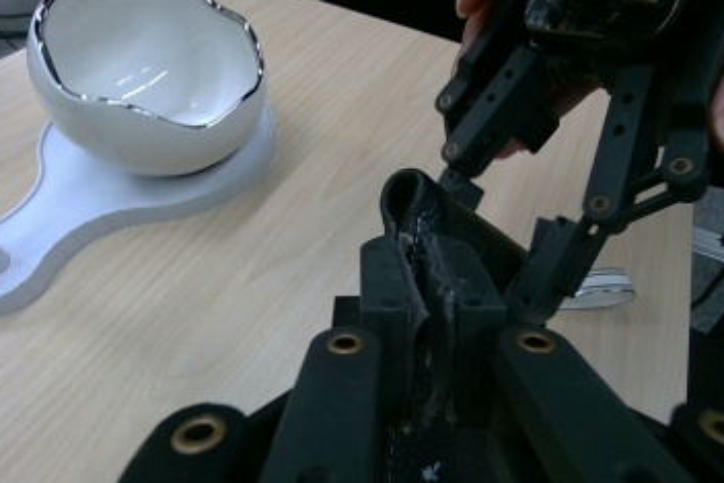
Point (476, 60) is 14.8 cm above the work surface.
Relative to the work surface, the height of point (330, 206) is 0.0 cm.
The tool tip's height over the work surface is 14.6 cm.
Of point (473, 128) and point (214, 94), point (214, 94) is lower.
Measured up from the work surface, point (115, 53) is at 6.7 cm.
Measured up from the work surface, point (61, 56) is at 8.4 cm.
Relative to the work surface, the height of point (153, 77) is 4.4 cm.
